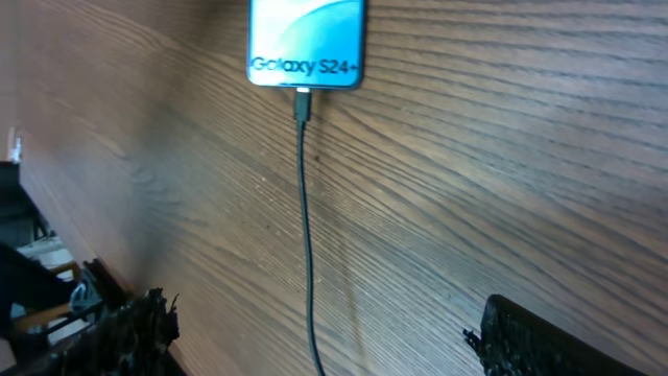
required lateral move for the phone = left
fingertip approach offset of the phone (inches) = 7.4
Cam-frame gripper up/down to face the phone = up
